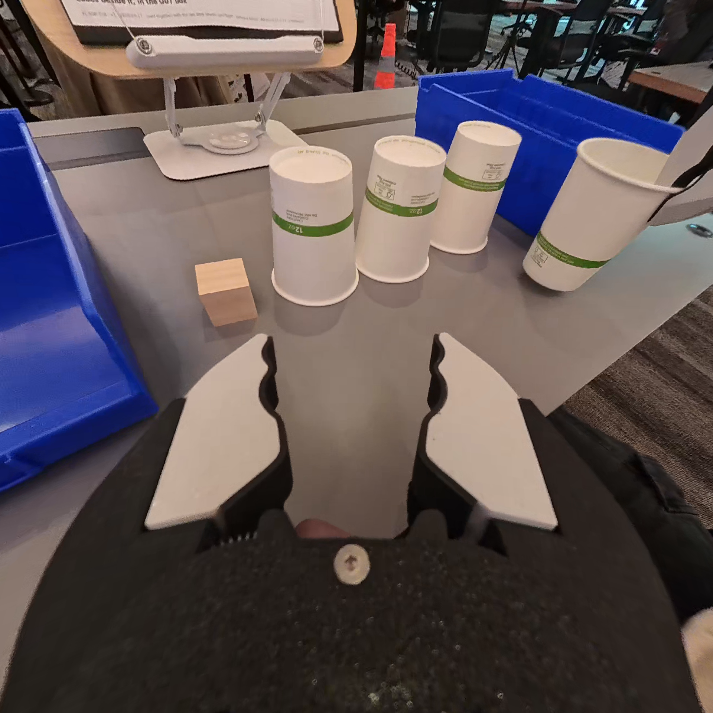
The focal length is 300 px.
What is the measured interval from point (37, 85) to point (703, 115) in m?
3.997

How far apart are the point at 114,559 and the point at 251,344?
2.88 inches

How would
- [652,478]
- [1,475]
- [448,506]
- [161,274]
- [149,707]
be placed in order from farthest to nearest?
1. [652,478]
2. [161,274]
3. [1,475]
4. [448,506]
5. [149,707]

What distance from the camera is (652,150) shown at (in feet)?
0.840

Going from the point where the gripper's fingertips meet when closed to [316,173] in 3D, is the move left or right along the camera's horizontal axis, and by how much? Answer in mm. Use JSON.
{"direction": "left", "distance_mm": 28}

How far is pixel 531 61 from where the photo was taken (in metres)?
2.875

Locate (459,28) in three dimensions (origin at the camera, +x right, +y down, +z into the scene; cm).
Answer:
(77.3, -244.8, 223.4)

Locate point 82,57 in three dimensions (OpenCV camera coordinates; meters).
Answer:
(-0.256, -0.279, 0.280)

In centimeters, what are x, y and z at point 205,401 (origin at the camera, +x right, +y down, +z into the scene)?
(-4.4, 1.3, 8.7)

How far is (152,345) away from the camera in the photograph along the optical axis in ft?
0.819

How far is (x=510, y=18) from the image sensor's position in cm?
457.4

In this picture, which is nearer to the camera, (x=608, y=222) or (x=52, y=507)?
(x=52, y=507)

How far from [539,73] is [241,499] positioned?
461.6 cm

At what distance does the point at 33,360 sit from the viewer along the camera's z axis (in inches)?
9.13

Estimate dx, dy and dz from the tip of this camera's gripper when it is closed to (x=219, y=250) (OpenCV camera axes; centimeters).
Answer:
(-14.9, -10.7, 18.5)

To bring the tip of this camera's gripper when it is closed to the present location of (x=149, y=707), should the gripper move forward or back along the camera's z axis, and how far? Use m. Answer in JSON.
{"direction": "back", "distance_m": 0.107}

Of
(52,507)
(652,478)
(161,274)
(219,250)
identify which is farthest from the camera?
(652,478)

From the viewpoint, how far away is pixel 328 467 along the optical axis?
20.4cm

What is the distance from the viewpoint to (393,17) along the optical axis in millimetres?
3509

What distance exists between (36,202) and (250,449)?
40.3 centimetres

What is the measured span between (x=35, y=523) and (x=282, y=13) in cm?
52.5

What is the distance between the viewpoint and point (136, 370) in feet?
0.587

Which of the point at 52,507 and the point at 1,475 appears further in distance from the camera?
the point at 52,507

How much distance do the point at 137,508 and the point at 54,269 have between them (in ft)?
1.166

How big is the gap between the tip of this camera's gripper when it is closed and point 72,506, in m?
0.199

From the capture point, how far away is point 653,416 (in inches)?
43.43

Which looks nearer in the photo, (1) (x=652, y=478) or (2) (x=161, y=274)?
(2) (x=161, y=274)
